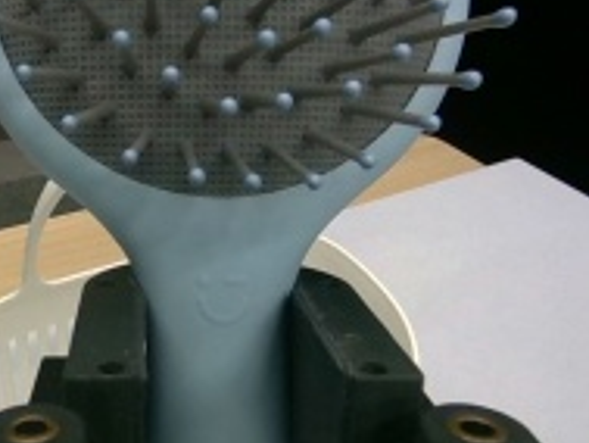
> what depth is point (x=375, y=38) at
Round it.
9 centimetres, roughly.
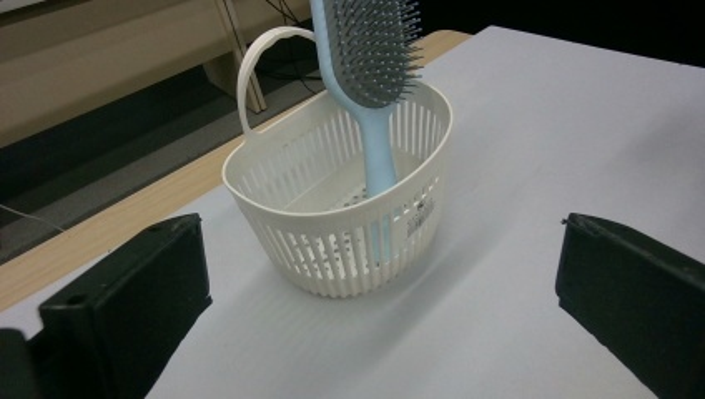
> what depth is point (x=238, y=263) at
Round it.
31 centimetres, roughly.
